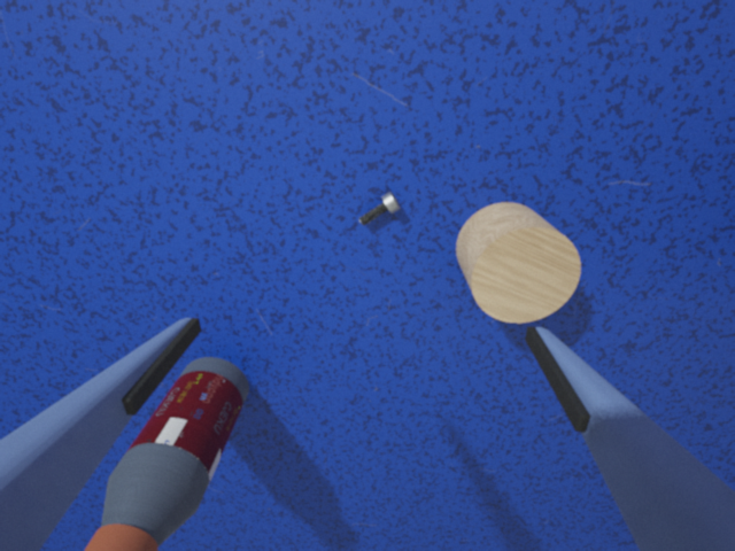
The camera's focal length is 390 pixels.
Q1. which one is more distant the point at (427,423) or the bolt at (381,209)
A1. The point at (427,423).

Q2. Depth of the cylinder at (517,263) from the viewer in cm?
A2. 18.9cm.

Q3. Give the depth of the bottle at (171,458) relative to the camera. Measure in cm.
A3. 20.4cm.

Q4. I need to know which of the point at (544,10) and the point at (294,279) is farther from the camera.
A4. The point at (294,279).

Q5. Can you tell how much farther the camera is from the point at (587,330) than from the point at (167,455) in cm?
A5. 5.2cm.

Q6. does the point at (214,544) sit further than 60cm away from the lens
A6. No.

